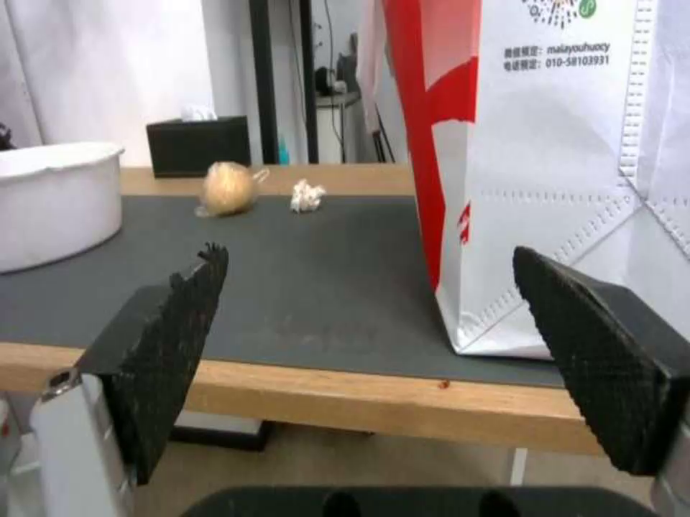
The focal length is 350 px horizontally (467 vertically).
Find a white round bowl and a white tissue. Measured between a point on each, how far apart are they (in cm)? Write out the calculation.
White round bowl: at (61, 203), depth ≈ 43.5 cm
White tissue: at (305, 199), depth ≈ 56.8 cm
Gap in the image plane ≈ 29.2 cm
Depth gap = 56.8 - 43.5 = 13.3 cm
Straight-line distance = sqrt(gap in the image plane^2 + depth gap^2) = sqrt(29.2^2 + 13.3^2) = 32.1 cm
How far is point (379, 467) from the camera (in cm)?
118.0
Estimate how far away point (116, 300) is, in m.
0.37
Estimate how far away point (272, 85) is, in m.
1.05
